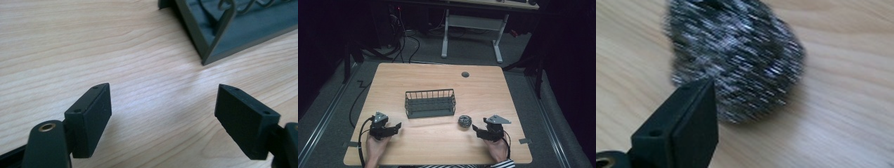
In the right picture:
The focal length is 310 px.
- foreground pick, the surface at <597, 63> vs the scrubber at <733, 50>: scrubber at <733, 50>
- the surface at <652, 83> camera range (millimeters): 182
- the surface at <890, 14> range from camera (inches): 7
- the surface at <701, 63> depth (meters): 0.14
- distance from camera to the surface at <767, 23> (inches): 6
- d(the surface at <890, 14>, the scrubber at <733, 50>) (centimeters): 11
